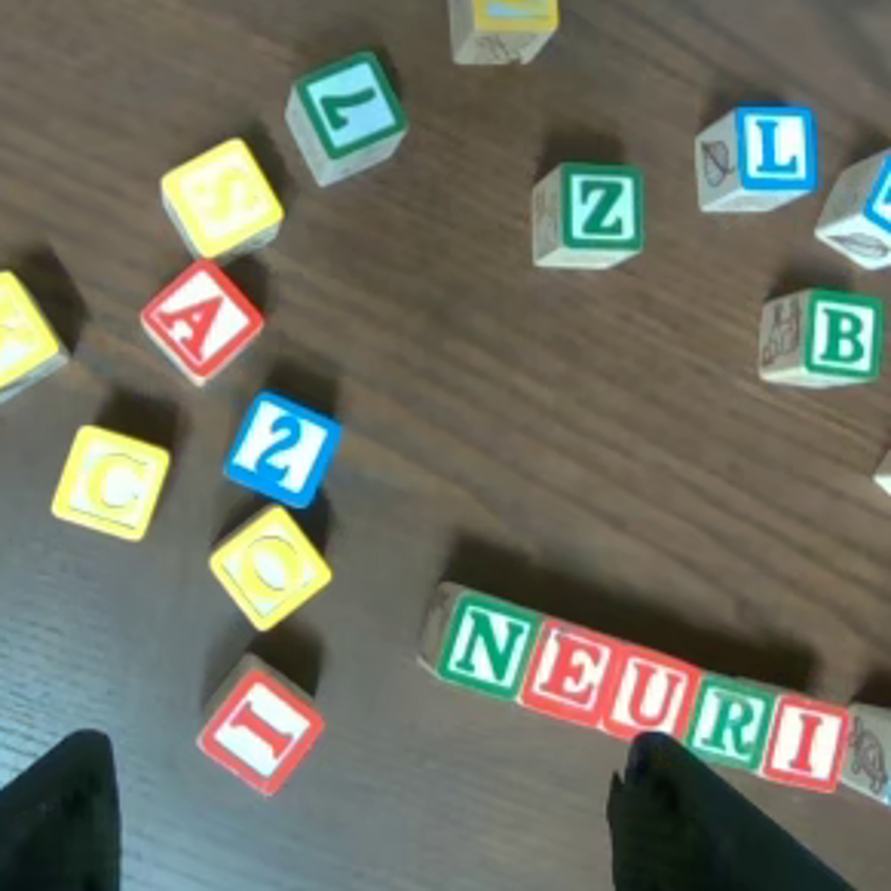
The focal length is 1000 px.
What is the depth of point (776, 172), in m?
0.351
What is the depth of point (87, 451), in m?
0.310
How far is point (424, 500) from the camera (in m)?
0.358
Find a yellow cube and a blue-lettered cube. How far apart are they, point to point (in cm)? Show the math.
Yellow cube: at (267, 564), depth ~ 31.8 cm
Blue-lettered cube: at (886, 212), depth ~ 35.8 cm
Gap across the image ~ 25.1 cm
Depth gap = 35.8 - 31.8 = 4.0 cm
Distance = sqrt(gap across the image**2 + depth gap**2) = sqrt(25.1**2 + 4.0**2) = 25.4 cm
